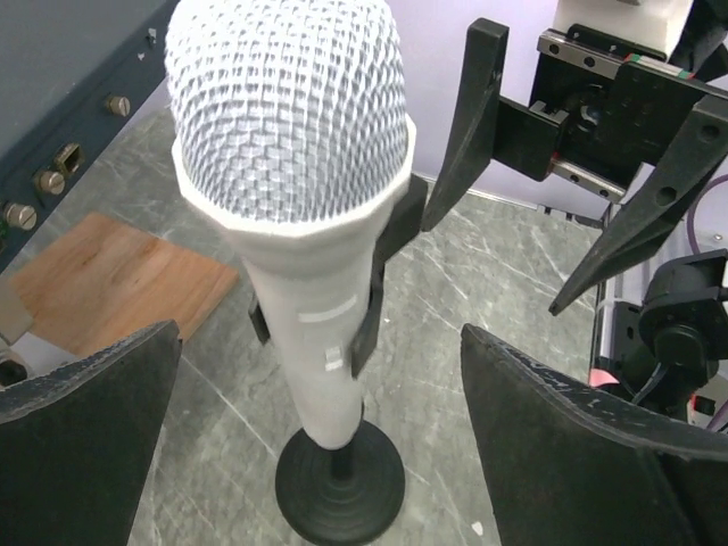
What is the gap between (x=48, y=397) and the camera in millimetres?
83

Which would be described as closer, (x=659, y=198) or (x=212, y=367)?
(x=659, y=198)

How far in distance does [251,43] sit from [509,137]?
0.262 meters

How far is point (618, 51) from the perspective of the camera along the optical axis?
25.0 centimetres

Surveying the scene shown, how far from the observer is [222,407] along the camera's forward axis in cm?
45.4

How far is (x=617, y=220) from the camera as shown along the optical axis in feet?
0.839

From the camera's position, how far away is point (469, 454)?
44.4cm

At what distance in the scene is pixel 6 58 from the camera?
0.241m

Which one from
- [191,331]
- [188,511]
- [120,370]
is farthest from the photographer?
[191,331]

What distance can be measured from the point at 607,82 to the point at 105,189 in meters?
0.615

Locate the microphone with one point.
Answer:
[289, 124]

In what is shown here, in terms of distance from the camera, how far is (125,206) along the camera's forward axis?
63.0 centimetres

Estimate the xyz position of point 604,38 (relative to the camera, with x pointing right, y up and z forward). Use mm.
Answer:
(119, 117, 250)

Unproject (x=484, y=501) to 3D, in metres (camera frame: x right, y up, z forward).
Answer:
(0.101, -0.193, 0.418)

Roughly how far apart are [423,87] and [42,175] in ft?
1.824

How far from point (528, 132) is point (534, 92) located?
0.075ft

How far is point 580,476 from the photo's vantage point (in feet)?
0.254

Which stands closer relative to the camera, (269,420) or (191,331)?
(269,420)
